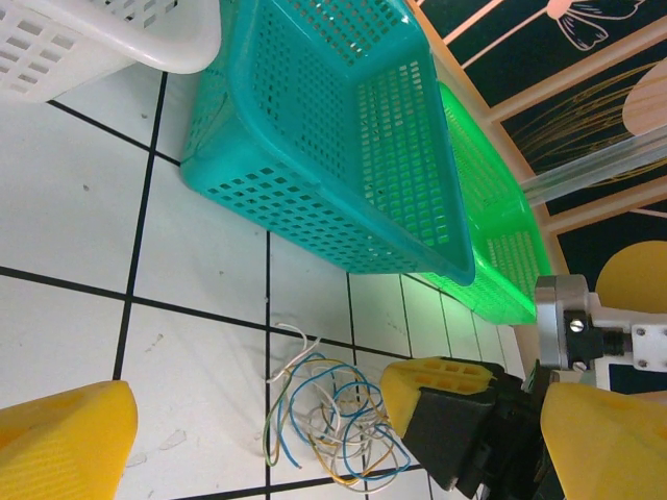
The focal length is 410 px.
Question: Measure how far the teal basket at (318, 130) is from the gripper's fingertips.
Answer: about 0.372 m

Question: Would you say the white basket at (58, 44) is left or right of the gripper?
Answer: left

Question: How deep is the white basket at (58, 44) relative to the fingertips, in the gripper's pointing direction?
Answer: about 0.102 m

